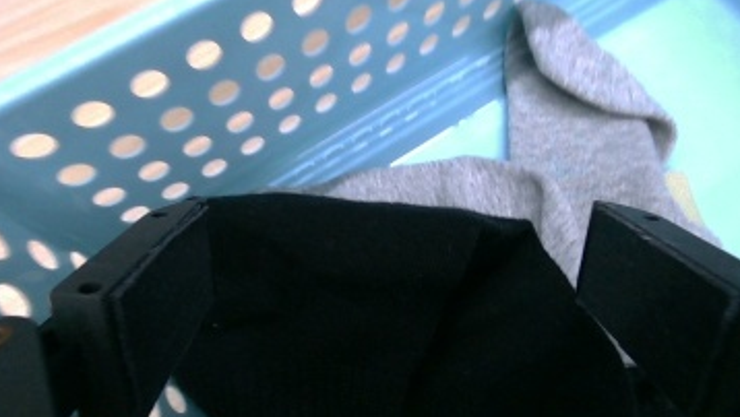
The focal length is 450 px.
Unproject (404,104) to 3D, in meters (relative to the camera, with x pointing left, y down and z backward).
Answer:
(-0.014, -0.042, -0.184)

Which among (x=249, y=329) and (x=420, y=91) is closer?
(x=249, y=329)

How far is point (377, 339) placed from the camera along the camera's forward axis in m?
0.14

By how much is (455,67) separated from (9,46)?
0.20 meters

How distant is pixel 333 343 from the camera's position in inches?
5.43

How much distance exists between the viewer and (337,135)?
17.8 centimetres

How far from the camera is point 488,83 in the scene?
18.9 cm

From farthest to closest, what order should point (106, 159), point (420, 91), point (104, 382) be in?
point (420, 91), point (106, 159), point (104, 382)

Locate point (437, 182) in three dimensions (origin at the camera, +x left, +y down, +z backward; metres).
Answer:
(-0.024, -0.009, -0.164)

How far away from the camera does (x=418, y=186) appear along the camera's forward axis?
0.540 feet

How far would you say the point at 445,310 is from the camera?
13.9 centimetres

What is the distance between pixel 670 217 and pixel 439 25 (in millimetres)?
99

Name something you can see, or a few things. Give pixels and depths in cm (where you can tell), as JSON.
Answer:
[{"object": "basket wall", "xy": [238, 89], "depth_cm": 13.0}, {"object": "grey sock", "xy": [579, 131], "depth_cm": 16.7}, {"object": "black cloth", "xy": [393, 356]}]

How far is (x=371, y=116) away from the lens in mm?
181

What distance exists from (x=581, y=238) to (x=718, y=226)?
7.1cm

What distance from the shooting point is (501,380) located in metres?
0.13

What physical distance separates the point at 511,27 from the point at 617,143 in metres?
0.07
